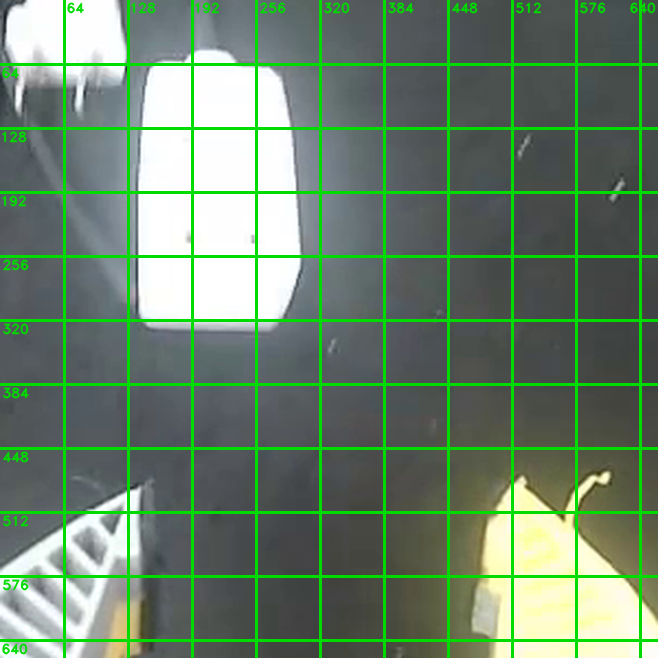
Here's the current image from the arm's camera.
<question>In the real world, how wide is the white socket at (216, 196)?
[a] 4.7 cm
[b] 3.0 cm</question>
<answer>[b] 3.0 cm</answer>
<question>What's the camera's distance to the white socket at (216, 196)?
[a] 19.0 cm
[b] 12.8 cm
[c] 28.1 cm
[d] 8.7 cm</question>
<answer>[a] 19.0 cm</answer>
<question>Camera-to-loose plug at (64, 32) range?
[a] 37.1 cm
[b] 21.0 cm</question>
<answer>[b] 21.0 cm</answer>
